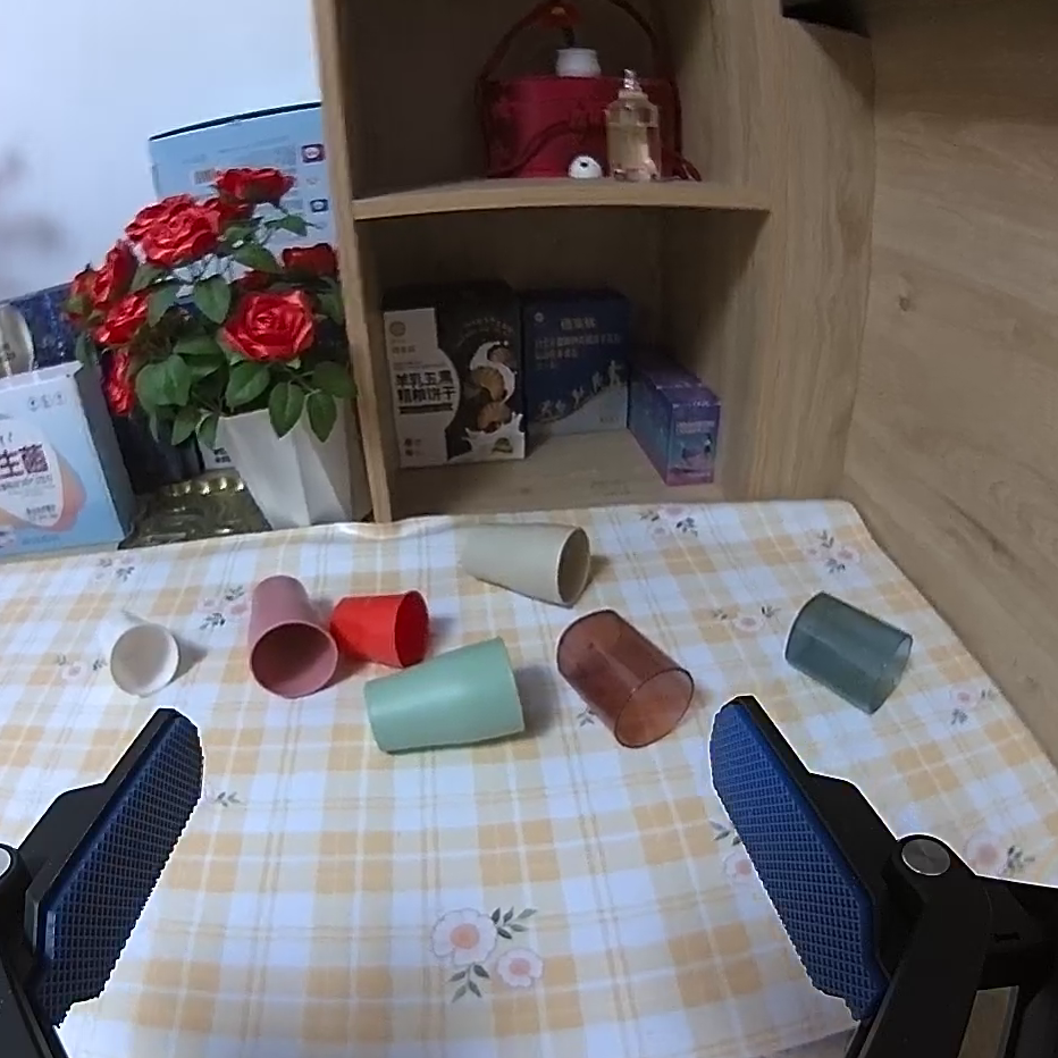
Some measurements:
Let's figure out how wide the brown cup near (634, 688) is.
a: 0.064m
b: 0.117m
a
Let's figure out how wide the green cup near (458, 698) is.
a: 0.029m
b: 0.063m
b
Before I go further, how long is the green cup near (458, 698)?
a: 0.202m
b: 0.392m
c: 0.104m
c
